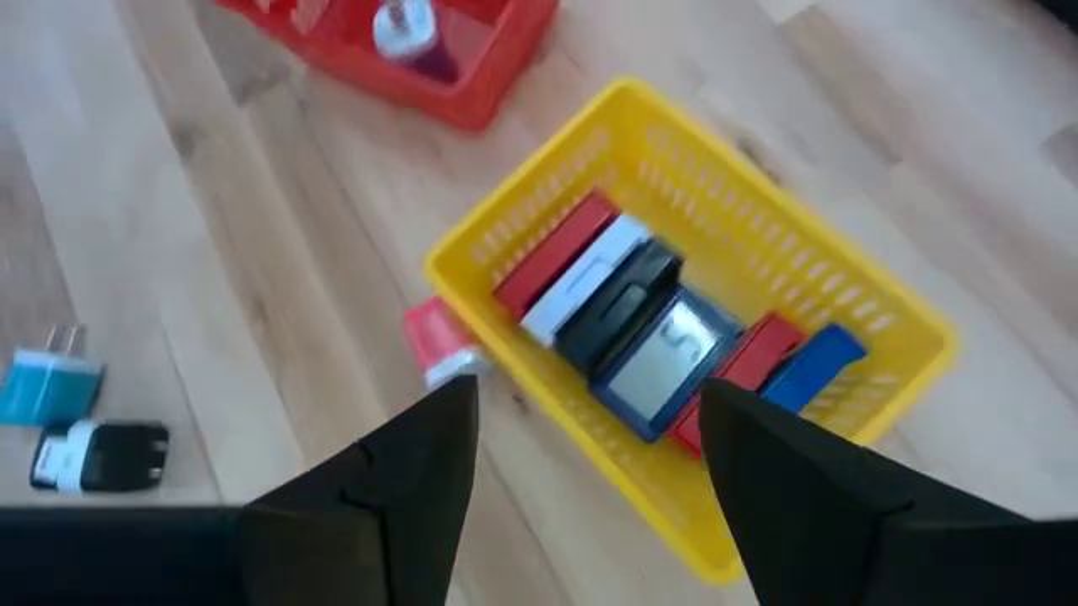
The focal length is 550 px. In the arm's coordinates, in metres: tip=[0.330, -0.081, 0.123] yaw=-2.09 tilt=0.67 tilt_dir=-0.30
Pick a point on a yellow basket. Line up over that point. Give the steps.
Yellow basket: at (843, 276)
Going straight down, the gripper lands at: (613, 433)
Error right in the image ≈ 0.083 m
Error up in the image ≈ 0.053 m
Image right, in the arm's axes = (cos(yaw), sin(yaw)) = (cos(-2.09), sin(-2.09)) = (-0.496, -0.868)
Image up, in the arm's axes = (-sin(yaw), cos(yaw)) = (0.868, -0.496)
Move = error right × image right + error up × image up = 0.083 × (-0.496, -0.868) + 0.053 × (0.868, -0.496) = (0.005, -0.098) m
New position = tip + move = (0.330, -0.081) + (0.005, -0.098) = (0.335, -0.179) m
Distance to move = √(0.005² + (-0.098)²) = 0.098 m
Lined up before moving (within 0.02 m)? 0.098 ≥ 0.02, so no
